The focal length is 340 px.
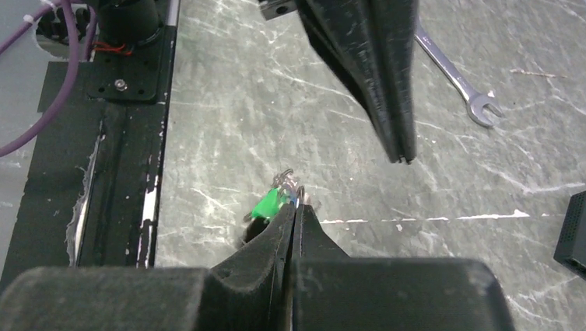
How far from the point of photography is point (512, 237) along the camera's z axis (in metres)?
0.386

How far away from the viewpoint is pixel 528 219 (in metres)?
0.399

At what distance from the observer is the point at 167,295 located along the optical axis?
3.2cm

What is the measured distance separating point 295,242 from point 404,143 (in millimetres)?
70

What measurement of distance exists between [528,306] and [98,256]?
44.8cm

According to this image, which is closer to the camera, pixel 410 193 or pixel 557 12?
pixel 410 193

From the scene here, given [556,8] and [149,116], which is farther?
[556,8]

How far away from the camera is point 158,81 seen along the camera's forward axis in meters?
0.398

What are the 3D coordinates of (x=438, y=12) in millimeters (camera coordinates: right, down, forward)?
(231, -243, 524)

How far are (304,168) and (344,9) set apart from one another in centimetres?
27.8

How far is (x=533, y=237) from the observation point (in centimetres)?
39.0

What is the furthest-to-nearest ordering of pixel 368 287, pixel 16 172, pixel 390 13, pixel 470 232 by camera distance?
pixel 470 232
pixel 16 172
pixel 390 13
pixel 368 287

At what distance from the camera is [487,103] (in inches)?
18.01

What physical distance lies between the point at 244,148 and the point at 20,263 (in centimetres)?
22.7

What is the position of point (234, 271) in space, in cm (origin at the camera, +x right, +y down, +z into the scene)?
(-1.3, 2.4, 7.7)

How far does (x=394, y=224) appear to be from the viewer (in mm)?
372

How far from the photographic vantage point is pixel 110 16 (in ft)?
1.174

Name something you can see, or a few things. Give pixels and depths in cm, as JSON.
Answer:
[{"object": "keys", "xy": [268, 206], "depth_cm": 35.3}]
